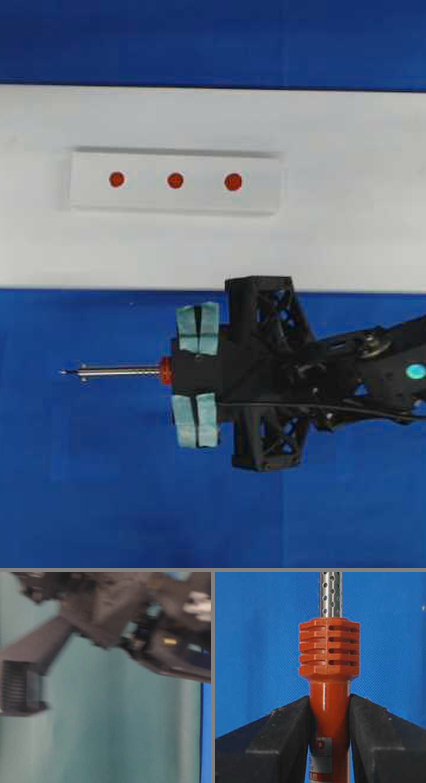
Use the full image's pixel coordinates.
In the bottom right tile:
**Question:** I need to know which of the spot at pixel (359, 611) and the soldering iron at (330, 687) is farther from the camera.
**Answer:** Between the spot at pixel (359, 611) and the soldering iron at (330, 687), the more distant from the lens is the spot at pixel (359, 611).

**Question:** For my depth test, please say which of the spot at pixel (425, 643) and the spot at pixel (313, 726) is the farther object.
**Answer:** For the spot at pixel (425, 643) versus the spot at pixel (313, 726), the deeper object is the spot at pixel (425, 643).

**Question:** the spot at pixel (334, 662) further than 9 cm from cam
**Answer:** Yep

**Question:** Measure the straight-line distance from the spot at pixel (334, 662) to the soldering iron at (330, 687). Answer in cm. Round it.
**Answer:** The spot at pixel (334, 662) and the soldering iron at (330, 687) sit about 1 cm from each other.

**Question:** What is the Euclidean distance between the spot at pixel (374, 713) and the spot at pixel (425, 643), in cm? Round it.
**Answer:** distance from the spot at pixel (374, 713) to the spot at pixel (425, 643) is roughly 16 cm

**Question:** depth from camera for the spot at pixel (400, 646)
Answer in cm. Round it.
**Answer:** In camera coordinates, the spot at pixel (400, 646) has a depth of 26 cm.

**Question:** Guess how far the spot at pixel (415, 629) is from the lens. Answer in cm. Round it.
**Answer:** The distance between the lens and the spot at pixel (415, 629) is 26 cm.

